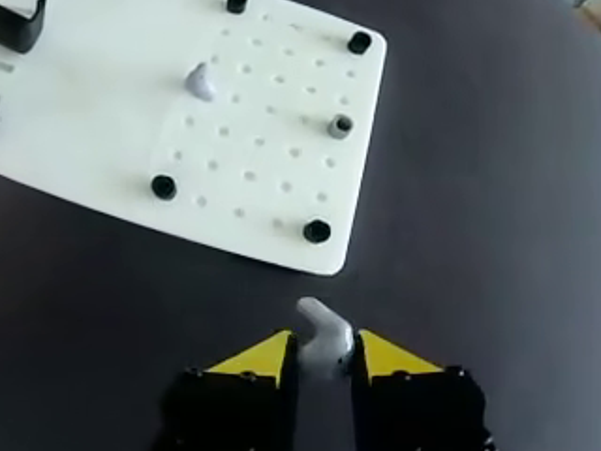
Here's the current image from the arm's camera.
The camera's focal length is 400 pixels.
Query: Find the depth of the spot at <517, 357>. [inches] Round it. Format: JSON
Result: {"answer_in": 9}
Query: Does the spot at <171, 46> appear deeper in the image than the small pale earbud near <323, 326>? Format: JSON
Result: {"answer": true}
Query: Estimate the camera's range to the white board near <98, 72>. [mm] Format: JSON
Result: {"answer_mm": 192}
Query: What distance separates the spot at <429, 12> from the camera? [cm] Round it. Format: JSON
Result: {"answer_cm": 26}
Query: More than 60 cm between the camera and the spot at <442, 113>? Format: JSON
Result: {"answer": false}
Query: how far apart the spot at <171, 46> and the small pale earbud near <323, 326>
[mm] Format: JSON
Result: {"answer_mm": 179}
